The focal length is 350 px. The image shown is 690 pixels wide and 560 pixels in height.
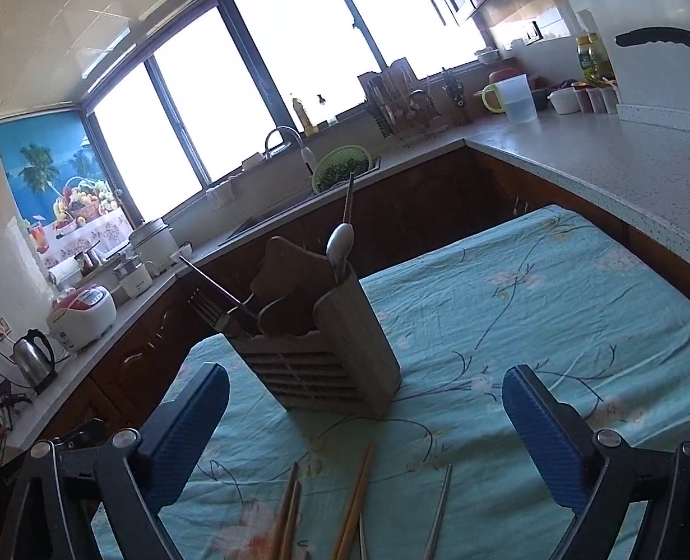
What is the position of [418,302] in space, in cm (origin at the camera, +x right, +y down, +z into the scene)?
(10.0, 3.1, 46.5)

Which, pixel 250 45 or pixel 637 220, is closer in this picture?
pixel 637 220

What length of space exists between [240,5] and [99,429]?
2.284 m

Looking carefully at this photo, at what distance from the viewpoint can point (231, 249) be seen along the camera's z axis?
144.5cm

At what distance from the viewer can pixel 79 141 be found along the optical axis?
69.76 inches

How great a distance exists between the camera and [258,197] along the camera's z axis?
188.6 cm

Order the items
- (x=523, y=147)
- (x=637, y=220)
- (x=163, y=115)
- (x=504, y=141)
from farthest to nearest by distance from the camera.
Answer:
1. (x=163, y=115)
2. (x=504, y=141)
3. (x=523, y=147)
4. (x=637, y=220)

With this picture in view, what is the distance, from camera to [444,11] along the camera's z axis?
1258 mm

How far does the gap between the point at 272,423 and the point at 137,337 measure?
111.5 centimetres

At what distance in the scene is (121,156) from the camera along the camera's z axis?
6.660ft

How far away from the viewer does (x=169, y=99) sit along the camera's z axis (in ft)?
6.036

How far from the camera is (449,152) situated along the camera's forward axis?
1173 millimetres

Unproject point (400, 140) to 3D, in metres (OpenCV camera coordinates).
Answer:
(0.262, -0.669, 1.544)

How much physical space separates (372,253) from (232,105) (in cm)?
134.1

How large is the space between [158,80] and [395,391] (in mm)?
2412

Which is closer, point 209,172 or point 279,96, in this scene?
point 279,96

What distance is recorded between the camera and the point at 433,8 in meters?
1.352

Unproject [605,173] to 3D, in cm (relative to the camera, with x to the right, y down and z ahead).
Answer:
(39.5, -16.0, 39.6)

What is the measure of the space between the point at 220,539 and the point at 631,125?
0.990 m

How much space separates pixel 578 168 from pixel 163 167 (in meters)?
2.368

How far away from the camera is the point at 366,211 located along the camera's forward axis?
4.318ft

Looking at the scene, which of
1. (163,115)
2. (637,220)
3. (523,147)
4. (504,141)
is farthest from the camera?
(163,115)

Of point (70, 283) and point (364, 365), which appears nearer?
point (364, 365)
